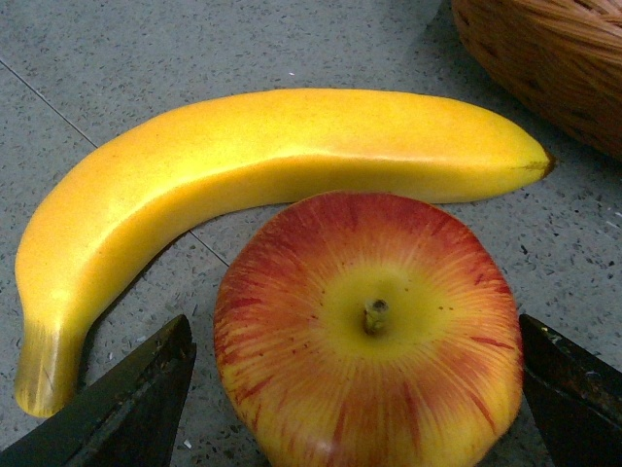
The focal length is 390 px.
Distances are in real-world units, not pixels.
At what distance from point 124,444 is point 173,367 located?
1.8 centimetres

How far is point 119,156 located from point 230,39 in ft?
0.371

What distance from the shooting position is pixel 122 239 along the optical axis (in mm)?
126

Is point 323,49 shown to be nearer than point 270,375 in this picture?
No

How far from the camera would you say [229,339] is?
74mm

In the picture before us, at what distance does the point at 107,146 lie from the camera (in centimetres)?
13.2

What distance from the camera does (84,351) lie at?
0.135 metres

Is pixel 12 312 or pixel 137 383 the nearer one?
pixel 137 383

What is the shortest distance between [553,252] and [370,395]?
114 mm

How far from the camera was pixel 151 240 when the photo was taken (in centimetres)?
13.4

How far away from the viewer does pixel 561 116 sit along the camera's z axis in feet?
0.501

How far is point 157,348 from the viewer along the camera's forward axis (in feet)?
0.260

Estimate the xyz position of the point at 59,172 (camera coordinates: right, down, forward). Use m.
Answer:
(-0.113, -0.030, 0.173)

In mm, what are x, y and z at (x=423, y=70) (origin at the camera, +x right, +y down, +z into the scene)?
(55, -83, 189)

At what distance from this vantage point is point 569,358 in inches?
3.12

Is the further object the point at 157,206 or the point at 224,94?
the point at 224,94

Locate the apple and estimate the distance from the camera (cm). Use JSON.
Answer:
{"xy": [369, 331], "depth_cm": 7.5}
